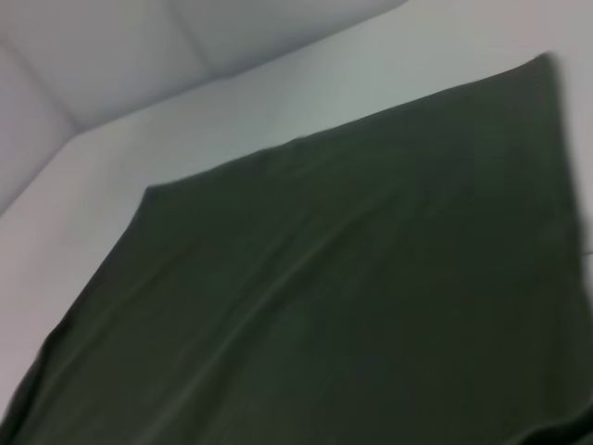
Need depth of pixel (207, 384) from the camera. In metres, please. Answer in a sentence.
The depth is 0.424 m.
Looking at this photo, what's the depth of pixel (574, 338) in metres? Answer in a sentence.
Its depth is about 0.313 m.
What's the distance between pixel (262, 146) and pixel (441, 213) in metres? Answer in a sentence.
They're about 0.324 m apart.
